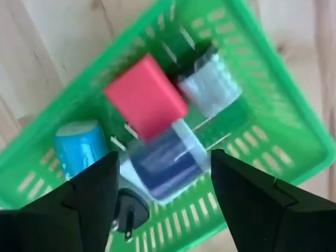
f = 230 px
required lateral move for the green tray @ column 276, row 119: right
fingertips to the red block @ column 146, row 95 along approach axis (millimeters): 18
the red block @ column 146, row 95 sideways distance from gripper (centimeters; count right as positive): -1.2
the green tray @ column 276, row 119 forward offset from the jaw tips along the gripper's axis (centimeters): 2.6
